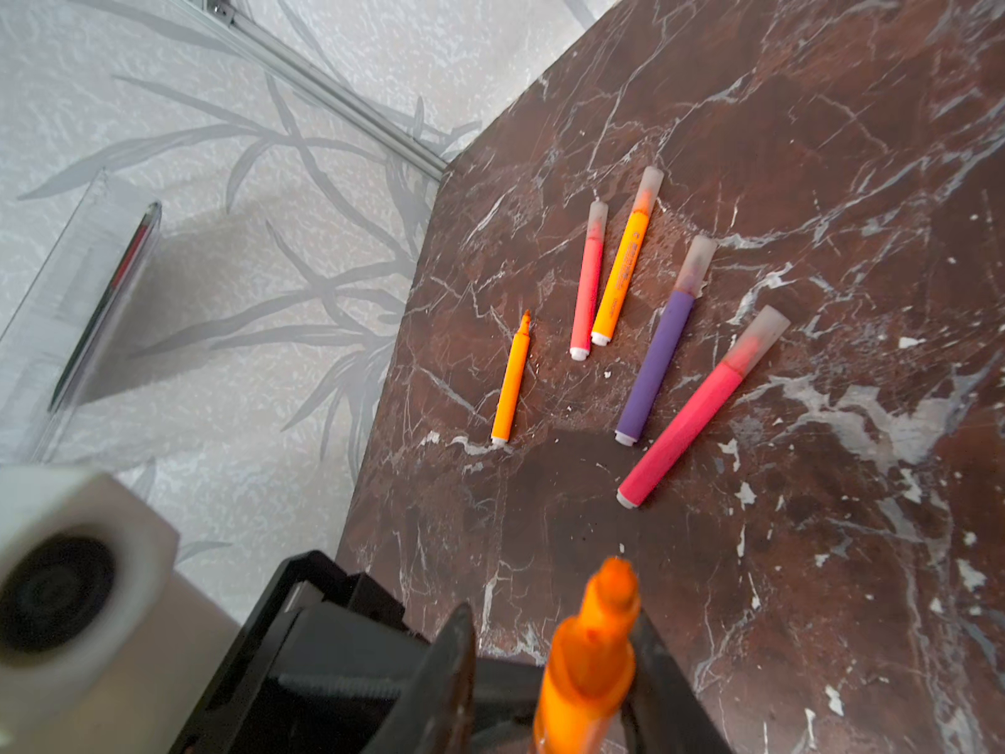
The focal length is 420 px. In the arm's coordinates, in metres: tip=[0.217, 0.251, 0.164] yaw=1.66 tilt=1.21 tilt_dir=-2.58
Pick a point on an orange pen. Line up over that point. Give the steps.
Orange pen: pixel (586, 652)
Going straight down, the gripper lands at: (810, 628)
Offset right in the picture ~ 0.027 m (measured in the arm's xy plane; from this camera angle, the point appears left of the landing spot)
Offset up in the picture ~ -0.004 m
Picture right, in the arm's axes = (cos(yaw), sin(yaw)) = (cos(1.66), sin(1.66)) = (-0.089, 0.996)
Picture up, in the arm's axes = (-sin(yaw), cos(yaw)) = (-0.996, -0.089)
Move = offset right * picture right + offset up * picture up = 0.027 * (-0.089, 0.996) + (-0.004) * (-0.996, -0.089) = (0.002, 0.027) m
New position = tip + move = (0.217, 0.251) + (0.002, 0.027) = (0.219, 0.278) m
Length of the move = sqrt(0.002**2 + 0.027**2) = 0.027 m
Lined up already (within 0.02 m)? 0.027 >= 0.02, so no
